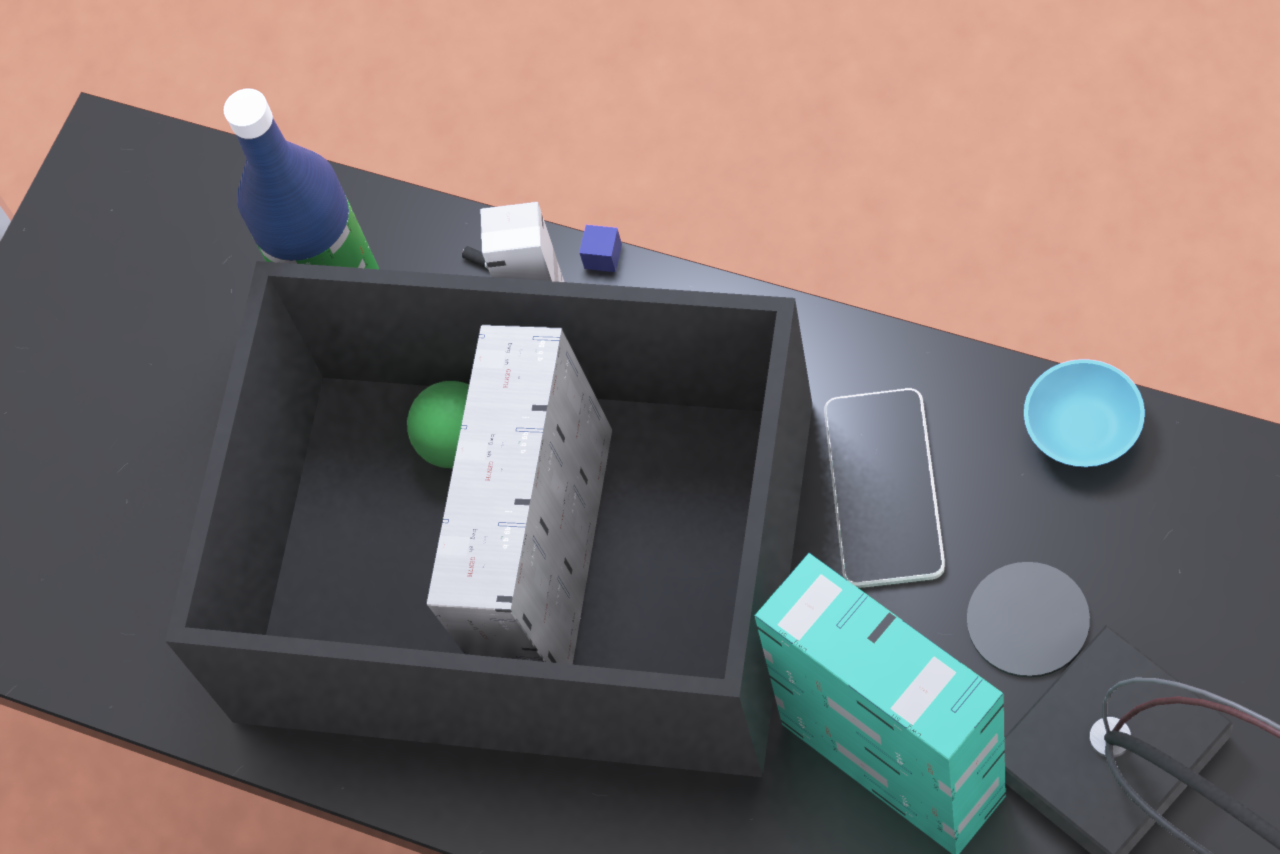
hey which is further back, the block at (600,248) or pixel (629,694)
the block at (600,248)
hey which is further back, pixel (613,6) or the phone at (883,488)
pixel (613,6)
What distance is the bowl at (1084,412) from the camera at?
1.94 m
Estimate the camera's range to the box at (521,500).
1.78 m
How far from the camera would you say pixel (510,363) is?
1.83 m
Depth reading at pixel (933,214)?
2.89 m
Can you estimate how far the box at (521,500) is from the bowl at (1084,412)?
0.45 m
